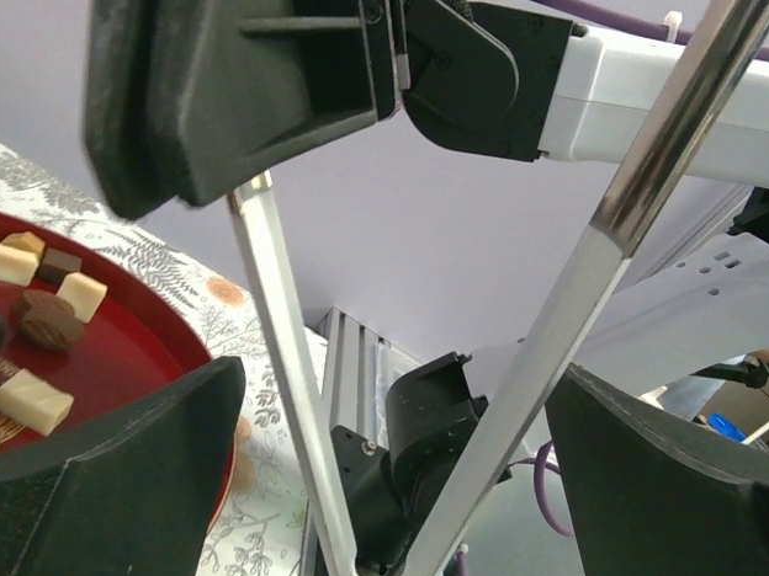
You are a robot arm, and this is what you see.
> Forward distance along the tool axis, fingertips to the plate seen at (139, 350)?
Approximately 14.6 centimeters.
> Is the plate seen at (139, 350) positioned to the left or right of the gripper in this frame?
Left!
